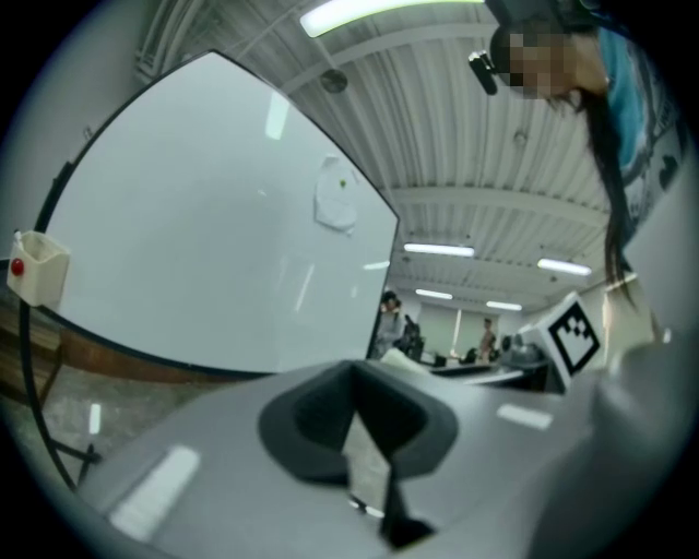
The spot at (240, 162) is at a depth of 347 mm.
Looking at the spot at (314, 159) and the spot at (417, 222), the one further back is the spot at (417, 222).
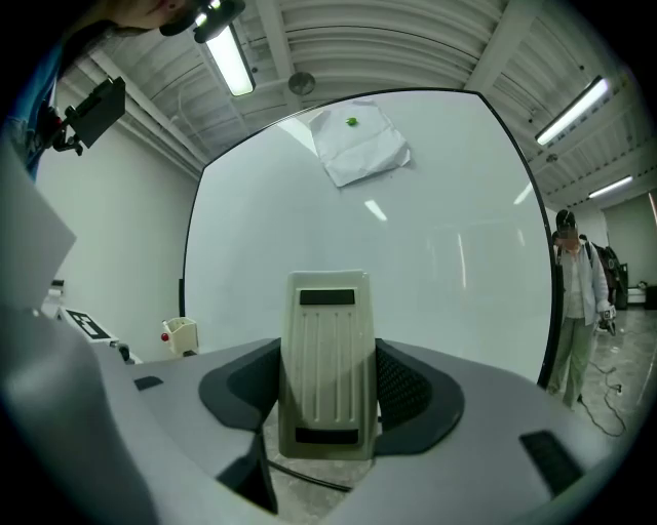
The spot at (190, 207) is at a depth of 1692 mm.
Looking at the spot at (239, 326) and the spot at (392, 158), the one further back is the spot at (239, 326).
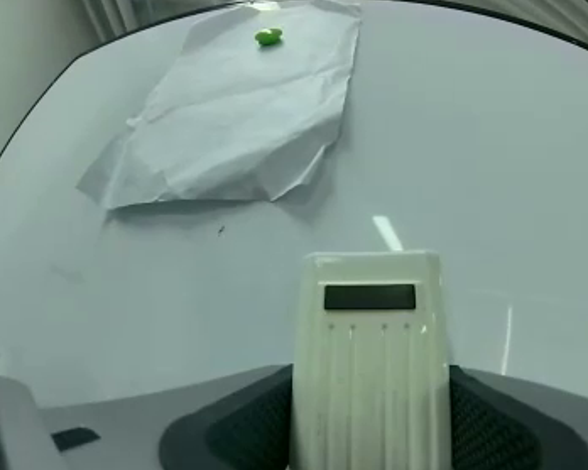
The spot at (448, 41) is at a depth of 181 mm.
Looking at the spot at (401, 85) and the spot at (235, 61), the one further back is the spot at (235, 61).
